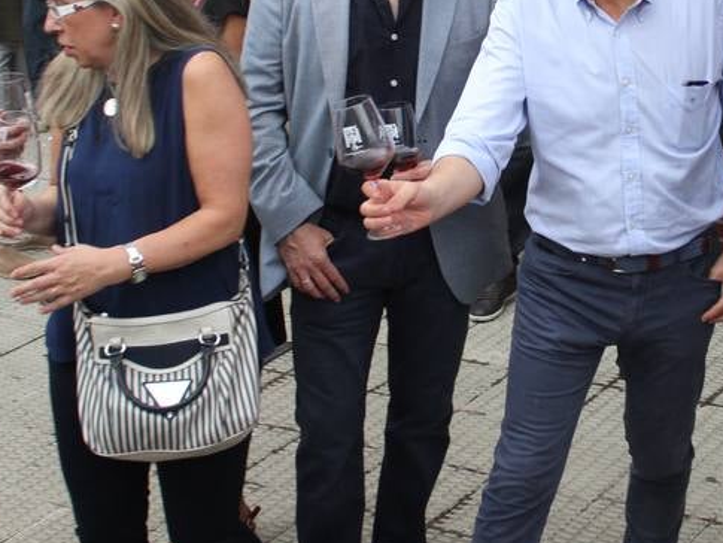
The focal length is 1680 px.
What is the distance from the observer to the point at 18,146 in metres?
3.76

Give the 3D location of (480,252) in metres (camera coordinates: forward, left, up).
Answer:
(4.16, -0.29, 0.05)

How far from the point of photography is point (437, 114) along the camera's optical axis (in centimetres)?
415

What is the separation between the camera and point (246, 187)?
370cm

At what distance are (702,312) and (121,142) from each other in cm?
138

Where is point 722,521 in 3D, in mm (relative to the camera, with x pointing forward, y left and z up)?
(4919, -1058, -734)

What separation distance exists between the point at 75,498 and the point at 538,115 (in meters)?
1.34

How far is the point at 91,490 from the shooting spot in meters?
3.82

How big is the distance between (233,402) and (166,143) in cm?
57

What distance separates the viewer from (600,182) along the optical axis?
376cm

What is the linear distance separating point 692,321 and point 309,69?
1118mm

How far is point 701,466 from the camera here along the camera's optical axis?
527 centimetres

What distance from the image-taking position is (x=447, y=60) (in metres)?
4.15

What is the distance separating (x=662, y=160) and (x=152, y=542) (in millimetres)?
2143

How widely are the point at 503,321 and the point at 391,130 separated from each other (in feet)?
9.85

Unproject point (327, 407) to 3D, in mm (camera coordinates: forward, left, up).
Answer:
(4221, 80, -334)

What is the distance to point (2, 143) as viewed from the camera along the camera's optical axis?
12.3ft

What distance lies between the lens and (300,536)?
14.2ft
